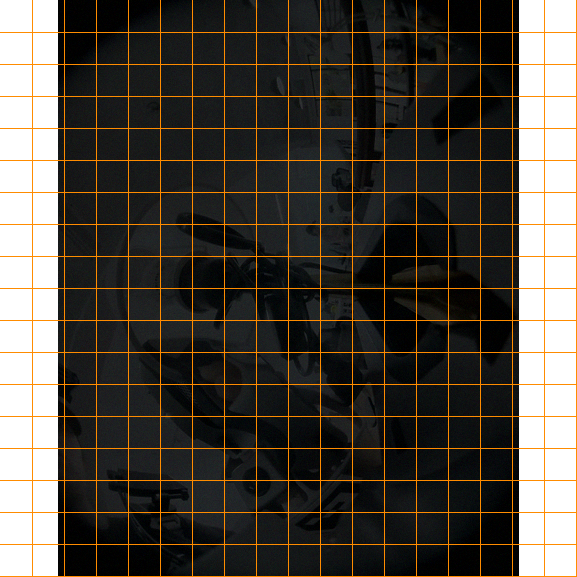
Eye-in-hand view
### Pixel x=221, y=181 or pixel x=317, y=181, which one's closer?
Of pixel x=317, y=181 and pixel x=221, y=181, the one in front from the camera's view is pixel x=221, y=181.

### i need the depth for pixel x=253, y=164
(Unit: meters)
Looking through the camera, pixel x=253, y=164 is about 1.47 meters away.

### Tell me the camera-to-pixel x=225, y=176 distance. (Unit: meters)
Relative to the camera, pixel x=225, y=176 sits at a depth of 1.11 meters.

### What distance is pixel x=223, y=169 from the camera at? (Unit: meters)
Pixel x=223, y=169 is at a depth of 1.05 meters.

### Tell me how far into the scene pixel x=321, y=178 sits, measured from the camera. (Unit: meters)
Pixel x=321, y=178 lies at roughly 3.84 meters from the camera.

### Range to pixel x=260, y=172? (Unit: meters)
Relative to the camera, pixel x=260, y=172 sits at a depth of 3.64 meters.

